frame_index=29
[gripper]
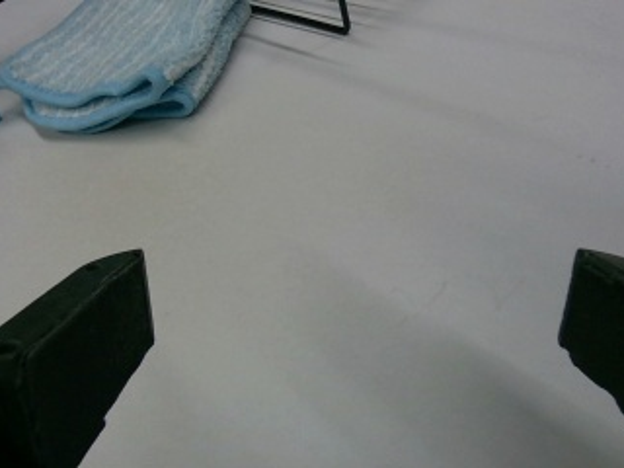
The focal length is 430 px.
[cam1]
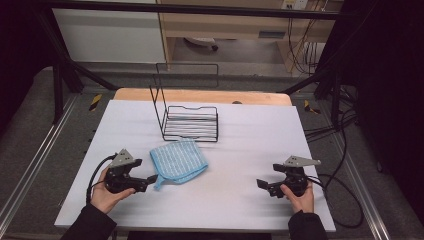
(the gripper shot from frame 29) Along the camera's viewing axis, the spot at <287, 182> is 20 cm out.
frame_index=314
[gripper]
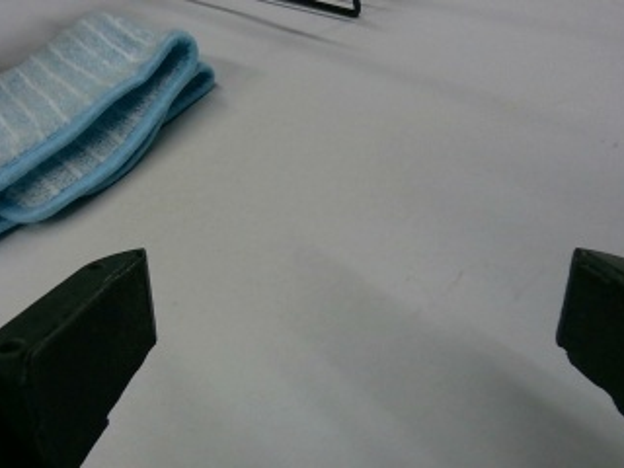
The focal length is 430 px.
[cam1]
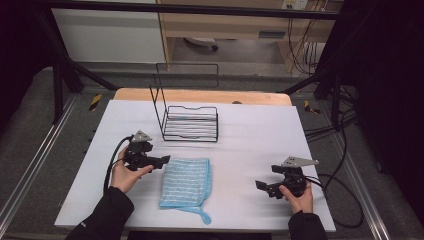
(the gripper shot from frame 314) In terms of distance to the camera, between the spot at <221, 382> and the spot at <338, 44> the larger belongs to the spot at <338, 44>.
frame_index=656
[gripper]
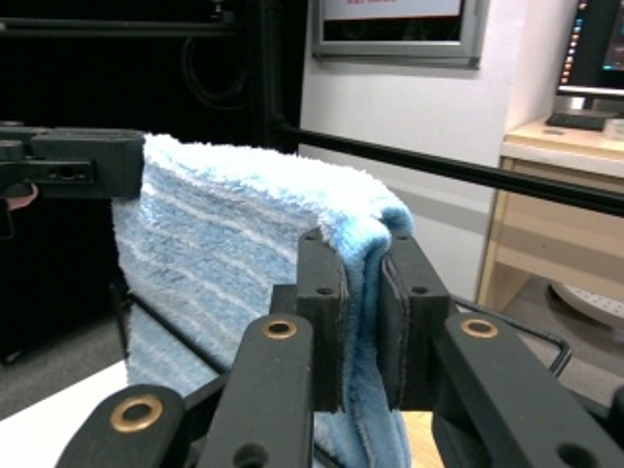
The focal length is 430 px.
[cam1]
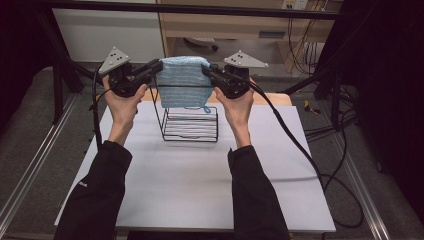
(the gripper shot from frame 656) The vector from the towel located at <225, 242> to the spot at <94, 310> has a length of 160 cm.
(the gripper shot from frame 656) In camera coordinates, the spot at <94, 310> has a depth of 154 cm.
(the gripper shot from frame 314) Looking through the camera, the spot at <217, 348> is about 15 cm away.
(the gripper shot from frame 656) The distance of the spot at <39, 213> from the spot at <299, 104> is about 92 cm.
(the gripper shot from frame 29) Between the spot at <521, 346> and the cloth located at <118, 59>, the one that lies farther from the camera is the cloth located at <118, 59>.
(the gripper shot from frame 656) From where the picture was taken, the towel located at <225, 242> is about 15 cm away.
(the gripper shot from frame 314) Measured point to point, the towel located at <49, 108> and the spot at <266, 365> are 20 cm apart.
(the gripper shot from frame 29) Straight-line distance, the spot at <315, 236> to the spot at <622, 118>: 14 cm.
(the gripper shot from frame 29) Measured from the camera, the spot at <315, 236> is 18 cm away.
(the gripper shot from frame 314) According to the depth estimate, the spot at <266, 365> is 14 cm from the camera.
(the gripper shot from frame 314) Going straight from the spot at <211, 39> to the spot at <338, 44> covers 10 cm.
